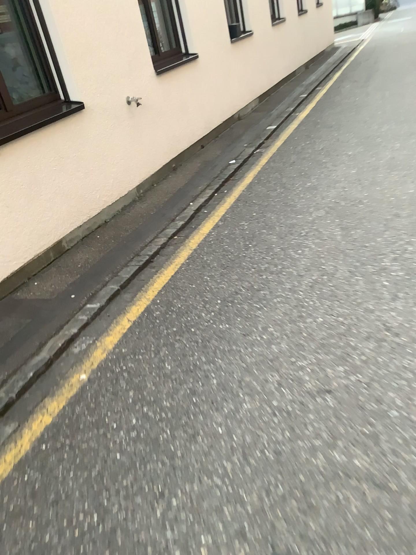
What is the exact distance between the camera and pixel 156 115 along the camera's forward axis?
15.9 ft

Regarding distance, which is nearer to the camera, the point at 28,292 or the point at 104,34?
the point at 28,292

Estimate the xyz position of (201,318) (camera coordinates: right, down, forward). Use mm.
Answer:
(-30, 256, 2500)

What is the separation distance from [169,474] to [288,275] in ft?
4.64

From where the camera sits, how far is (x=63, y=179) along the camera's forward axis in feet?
11.7

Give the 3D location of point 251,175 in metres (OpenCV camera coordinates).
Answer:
(0.44, -0.95, 4.57)

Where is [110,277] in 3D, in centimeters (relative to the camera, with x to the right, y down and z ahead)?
(-65, 4, 312)

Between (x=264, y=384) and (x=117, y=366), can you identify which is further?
(x=117, y=366)

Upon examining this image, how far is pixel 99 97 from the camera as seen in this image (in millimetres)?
4004

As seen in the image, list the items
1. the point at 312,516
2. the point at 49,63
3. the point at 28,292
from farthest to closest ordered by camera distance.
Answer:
1. the point at 49,63
2. the point at 28,292
3. the point at 312,516

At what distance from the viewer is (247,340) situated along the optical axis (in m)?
2.24

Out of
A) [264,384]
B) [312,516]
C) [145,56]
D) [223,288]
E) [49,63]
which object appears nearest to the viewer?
[312,516]

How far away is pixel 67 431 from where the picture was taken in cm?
194

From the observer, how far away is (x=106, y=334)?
2.55 meters

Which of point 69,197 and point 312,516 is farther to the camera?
point 69,197

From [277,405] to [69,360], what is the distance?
3.78 feet

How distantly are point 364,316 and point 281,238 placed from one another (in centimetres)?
110

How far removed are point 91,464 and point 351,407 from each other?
3.30 feet

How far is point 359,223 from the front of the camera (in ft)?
10.2

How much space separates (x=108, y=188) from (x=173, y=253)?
122cm

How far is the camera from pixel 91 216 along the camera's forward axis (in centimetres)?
395

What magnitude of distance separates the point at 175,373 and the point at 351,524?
1.01m

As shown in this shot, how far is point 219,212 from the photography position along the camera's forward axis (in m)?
3.86
